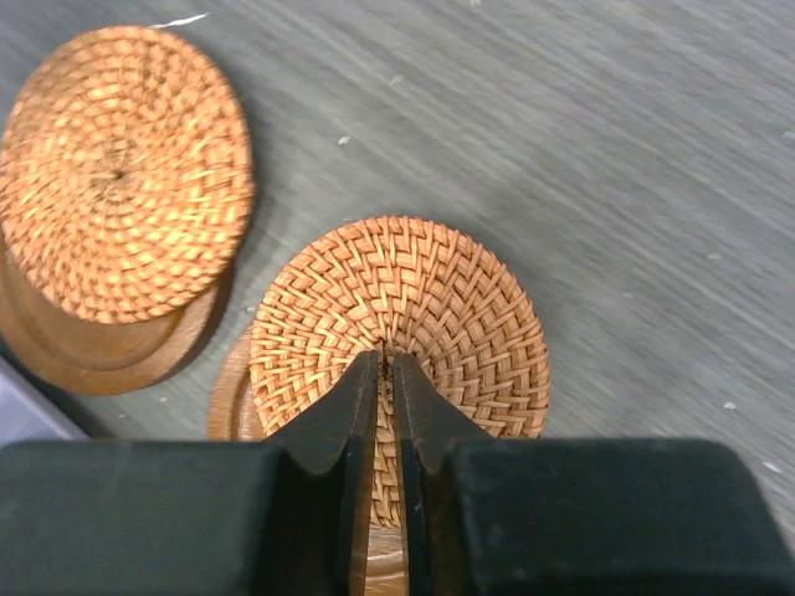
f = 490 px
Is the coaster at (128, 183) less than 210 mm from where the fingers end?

yes

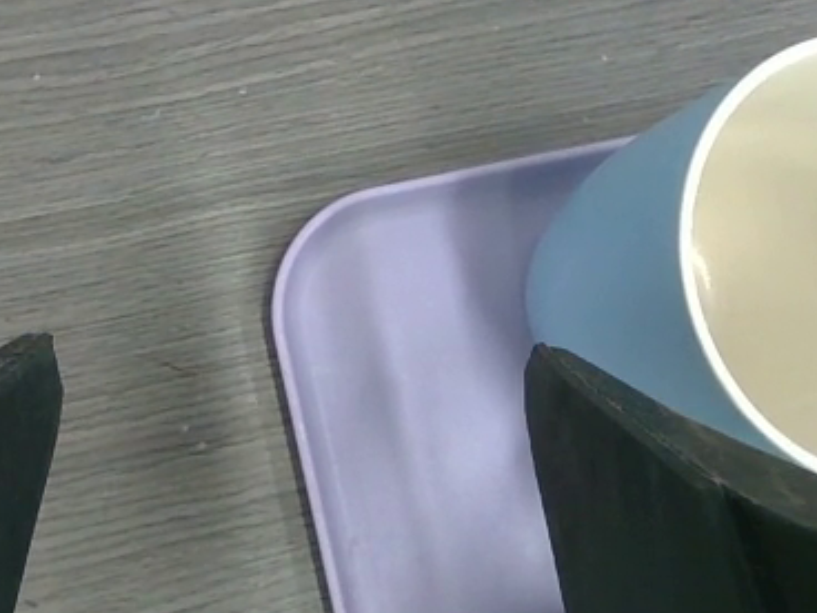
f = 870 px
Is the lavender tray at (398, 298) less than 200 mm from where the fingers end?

yes

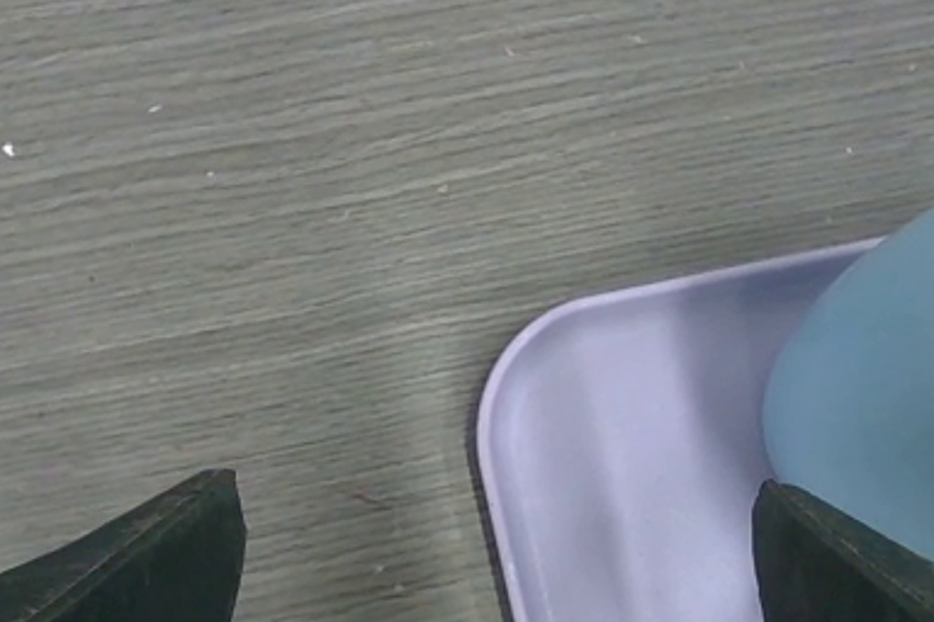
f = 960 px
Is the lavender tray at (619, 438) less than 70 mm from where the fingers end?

no

